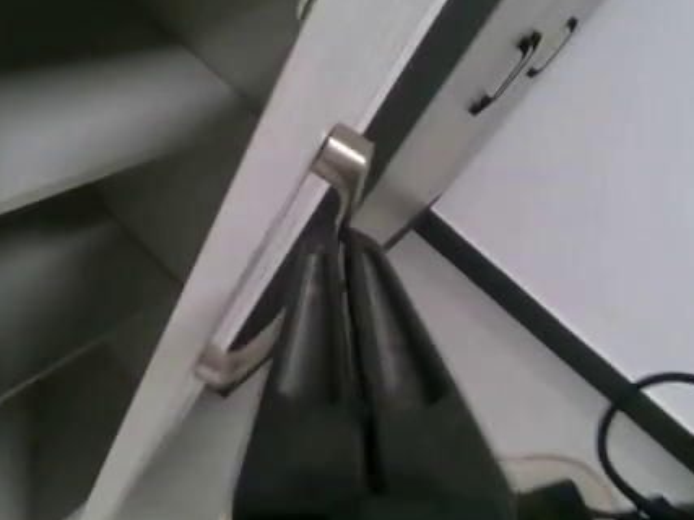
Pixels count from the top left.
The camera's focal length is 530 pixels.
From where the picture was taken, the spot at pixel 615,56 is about 105.1 centimeters away.
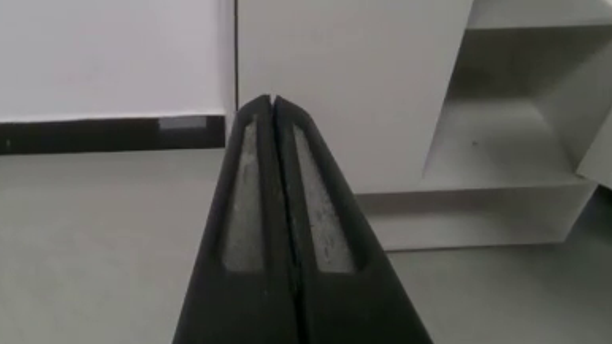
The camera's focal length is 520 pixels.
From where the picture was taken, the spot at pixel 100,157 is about 82.8 centimeters away.
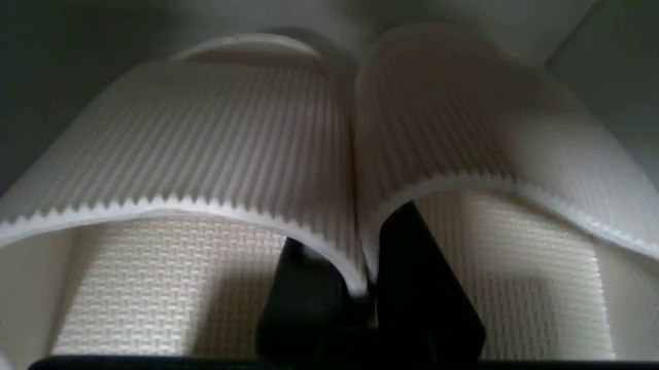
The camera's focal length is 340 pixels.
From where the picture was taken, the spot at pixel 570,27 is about 20.3 centimeters away.
